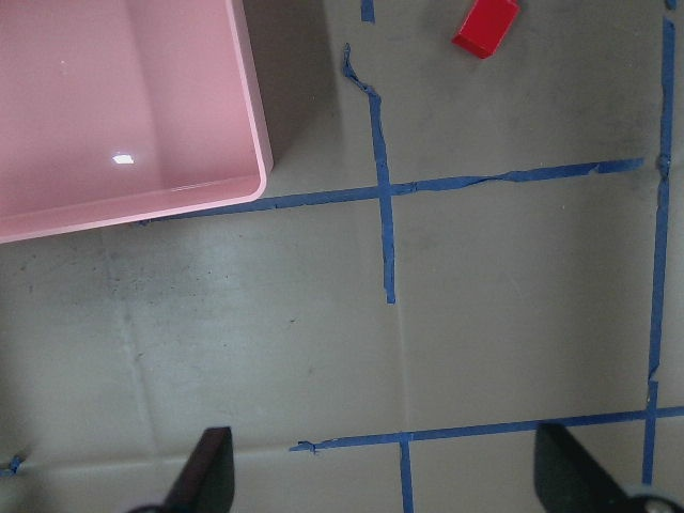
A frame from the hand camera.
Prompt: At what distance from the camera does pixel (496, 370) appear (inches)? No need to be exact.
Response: ~18 inches

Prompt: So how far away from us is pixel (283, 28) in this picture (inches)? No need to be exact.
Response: ~16 inches

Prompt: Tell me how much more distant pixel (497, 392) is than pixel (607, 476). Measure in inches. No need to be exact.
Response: ~14 inches

